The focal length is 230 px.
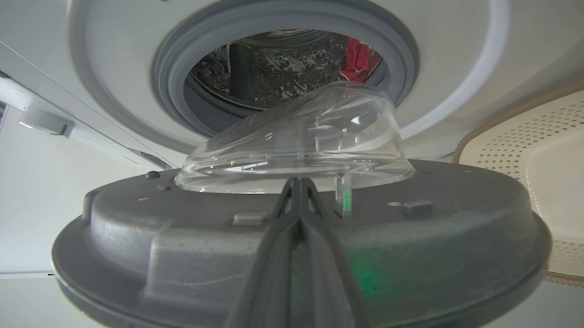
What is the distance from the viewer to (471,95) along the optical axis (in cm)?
25.4

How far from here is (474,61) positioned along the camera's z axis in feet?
0.705

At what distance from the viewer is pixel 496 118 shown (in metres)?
0.309

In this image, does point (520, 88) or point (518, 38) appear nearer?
point (518, 38)

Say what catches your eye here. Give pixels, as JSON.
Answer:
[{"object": "clothes", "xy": [358, 56]}]

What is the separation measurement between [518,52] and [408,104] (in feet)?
0.384

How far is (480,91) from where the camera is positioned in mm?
255

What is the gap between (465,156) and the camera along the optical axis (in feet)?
1.263

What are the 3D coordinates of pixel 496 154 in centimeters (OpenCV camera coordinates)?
(35.3, -5.2, 37.2)

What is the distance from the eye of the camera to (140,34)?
17.6 cm

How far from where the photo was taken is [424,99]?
11.24 inches

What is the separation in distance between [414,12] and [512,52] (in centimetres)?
11.1

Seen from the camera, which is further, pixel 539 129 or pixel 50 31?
pixel 539 129

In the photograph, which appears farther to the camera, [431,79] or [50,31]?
[431,79]

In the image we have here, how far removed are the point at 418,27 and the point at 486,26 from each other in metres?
0.054

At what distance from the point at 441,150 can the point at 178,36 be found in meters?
0.470

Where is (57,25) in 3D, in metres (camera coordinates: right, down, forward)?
(-0.179, -0.122, 0.158)

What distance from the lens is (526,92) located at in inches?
10.11
